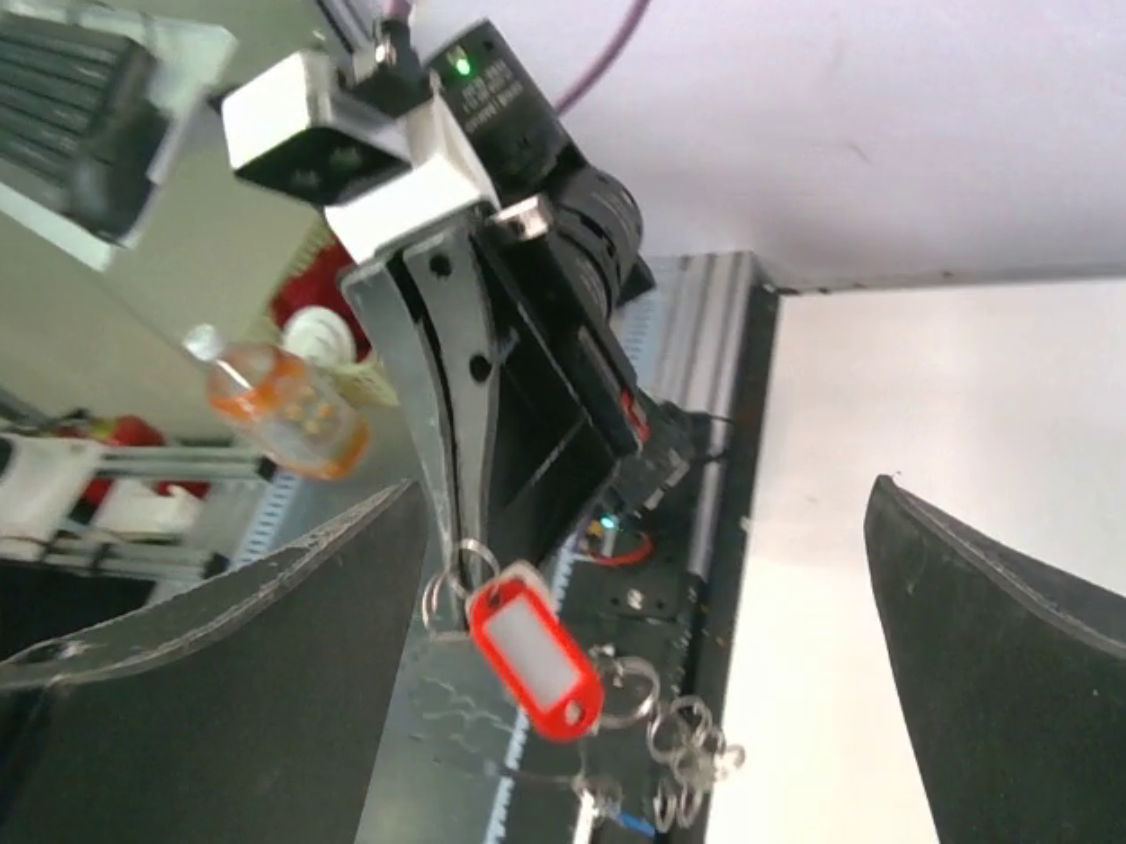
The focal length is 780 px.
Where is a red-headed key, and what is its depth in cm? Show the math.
Position in the image: (526, 645)
Edges: (489, 583), (586, 733)
Span in pixels = √((586 - 489)² + (733 - 583)²) = 179 px
Real span ≈ 5.0 cm
Depth = focal length × real span / span in pixels = 780 × 5.0 / 179 = 21.8 cm
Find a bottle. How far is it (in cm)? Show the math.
Position in the image: (277, 402)
Edges: (191, 333), (355, 462)
Span in pixels = √((355 - 191)² + (462 - 333)²) = 209 px
Real span ≈ 19.7 cm
Depth = focal length × real span / span in pixels = 780 × 19.7 / 209 = 73.5 cm
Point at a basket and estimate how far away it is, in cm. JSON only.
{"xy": [362, 384], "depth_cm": 81.9}
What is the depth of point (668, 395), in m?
0.77
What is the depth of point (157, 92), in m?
0.58
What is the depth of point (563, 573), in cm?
67.8
